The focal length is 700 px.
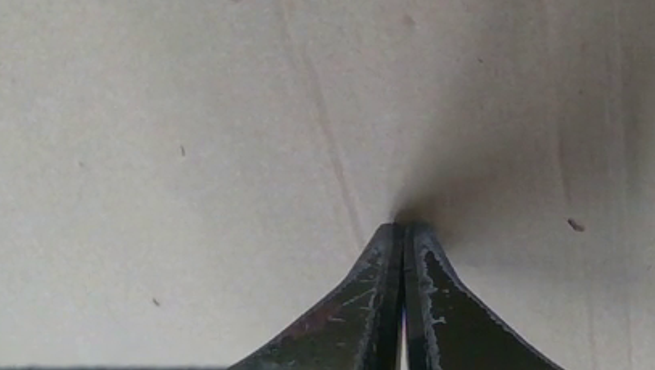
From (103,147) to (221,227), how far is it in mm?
33

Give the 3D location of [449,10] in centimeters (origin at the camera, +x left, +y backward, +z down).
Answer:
(-2.1, -11.8, -3.0)

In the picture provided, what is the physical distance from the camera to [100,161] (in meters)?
0.175

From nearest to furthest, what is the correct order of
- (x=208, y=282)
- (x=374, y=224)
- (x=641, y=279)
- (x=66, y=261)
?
(x=641, y=279), (x=374, y=224), (x=208, y=282), (x=66, y=261)

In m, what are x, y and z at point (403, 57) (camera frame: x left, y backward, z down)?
(-0.014, -0.127, -0.024)

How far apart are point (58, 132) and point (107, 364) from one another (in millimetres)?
92

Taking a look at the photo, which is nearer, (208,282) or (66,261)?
(208,282)

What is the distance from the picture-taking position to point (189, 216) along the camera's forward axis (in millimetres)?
174

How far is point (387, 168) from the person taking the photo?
0.143 metres

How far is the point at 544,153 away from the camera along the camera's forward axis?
126 mm

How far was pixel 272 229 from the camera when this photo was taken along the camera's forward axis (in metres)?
0.166

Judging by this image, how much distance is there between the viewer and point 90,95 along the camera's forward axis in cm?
16.3

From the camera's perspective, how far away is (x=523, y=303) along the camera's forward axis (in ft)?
0.490

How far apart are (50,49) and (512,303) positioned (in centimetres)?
11.6

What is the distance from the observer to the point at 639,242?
0.128m

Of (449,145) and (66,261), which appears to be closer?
(449,145)

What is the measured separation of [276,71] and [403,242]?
1.66 inches

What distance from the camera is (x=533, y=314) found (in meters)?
0.150

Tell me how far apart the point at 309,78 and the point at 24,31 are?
0.226 feet

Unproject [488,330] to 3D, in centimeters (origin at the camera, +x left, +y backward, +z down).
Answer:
(-2.1, -8.8, 1.8)

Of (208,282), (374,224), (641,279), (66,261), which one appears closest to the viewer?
(641,279)

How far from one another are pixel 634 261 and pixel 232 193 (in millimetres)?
89

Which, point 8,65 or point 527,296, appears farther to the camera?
point 8,65
